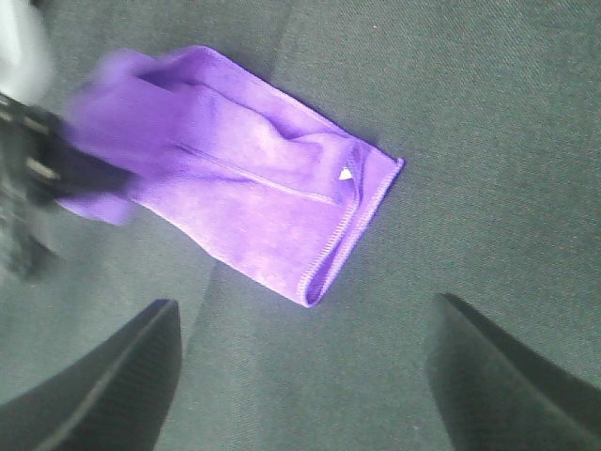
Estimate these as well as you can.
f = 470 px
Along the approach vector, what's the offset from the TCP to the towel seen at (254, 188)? Roughly 9.3 inches ahead of the tips.
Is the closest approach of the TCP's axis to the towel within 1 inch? no
